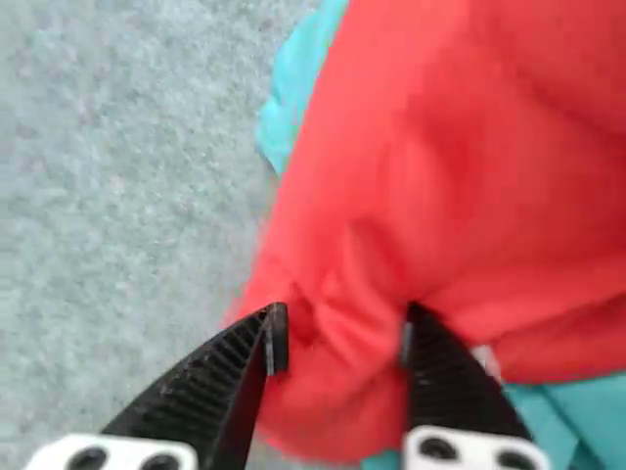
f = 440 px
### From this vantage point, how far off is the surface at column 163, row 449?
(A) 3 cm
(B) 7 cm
(B)

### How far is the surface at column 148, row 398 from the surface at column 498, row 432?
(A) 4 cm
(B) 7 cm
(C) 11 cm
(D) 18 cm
(B)

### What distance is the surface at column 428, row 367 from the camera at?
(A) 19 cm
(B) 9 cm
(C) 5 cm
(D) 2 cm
(B)

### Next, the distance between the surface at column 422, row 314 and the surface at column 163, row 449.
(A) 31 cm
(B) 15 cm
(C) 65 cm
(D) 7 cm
(D)

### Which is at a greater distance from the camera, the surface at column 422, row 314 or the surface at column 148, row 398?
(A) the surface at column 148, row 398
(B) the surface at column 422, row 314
(B)

